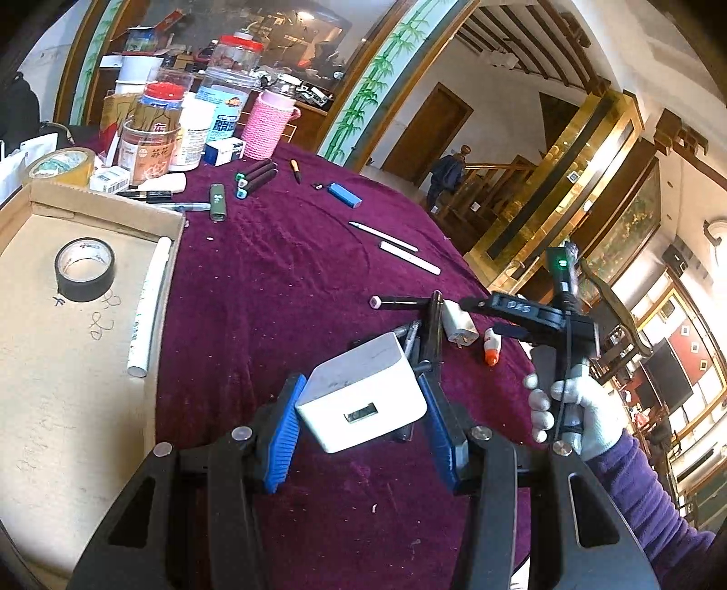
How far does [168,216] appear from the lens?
206 mm

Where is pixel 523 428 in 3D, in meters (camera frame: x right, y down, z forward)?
(0.220, 0.169, 0.309)

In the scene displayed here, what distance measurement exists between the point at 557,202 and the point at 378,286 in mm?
2108

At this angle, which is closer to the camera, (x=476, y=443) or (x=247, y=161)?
(x=476, y=443)

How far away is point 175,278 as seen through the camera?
21.0 cm

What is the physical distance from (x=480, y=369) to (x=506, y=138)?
18.136ft

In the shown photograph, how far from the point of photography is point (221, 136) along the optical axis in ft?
1.277

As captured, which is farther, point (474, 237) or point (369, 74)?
point (474, 237)

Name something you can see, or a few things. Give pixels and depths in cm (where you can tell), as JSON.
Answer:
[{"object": "white tube", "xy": [148, 308], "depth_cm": 16.0}, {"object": "purple tablecloth", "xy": [291, 281], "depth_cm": 28.8}, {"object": "pink cup", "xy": [266, 125], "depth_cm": 42.0}, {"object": "black tape roll", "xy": [84, 269]}, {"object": "white USB charger block", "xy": [361, 399], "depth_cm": 9.6}, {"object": "cardboard box", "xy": [68, 363]}]

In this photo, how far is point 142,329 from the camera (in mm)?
147

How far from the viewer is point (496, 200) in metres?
3.317

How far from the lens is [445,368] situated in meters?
0.319

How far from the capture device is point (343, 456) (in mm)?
182

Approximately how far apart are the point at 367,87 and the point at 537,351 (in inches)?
55.04

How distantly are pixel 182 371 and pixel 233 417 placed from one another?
1.90 inches

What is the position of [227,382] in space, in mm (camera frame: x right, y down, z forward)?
(-95, 55, 177)

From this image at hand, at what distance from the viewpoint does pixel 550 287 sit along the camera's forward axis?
2379mm

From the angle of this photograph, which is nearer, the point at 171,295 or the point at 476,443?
the point at 476,443
